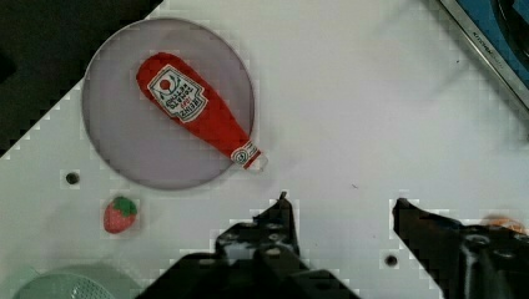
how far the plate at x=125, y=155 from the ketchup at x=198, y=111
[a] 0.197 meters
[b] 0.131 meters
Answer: b
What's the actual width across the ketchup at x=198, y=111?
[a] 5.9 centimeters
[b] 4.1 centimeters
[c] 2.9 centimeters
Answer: a
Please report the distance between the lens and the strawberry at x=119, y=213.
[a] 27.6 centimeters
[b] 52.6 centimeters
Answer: b
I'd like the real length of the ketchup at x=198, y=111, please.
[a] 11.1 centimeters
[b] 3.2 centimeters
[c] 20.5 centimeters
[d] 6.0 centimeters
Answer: c
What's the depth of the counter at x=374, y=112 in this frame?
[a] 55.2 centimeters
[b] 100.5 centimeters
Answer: a
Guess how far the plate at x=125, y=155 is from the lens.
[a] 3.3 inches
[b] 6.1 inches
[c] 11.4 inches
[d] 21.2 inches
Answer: d
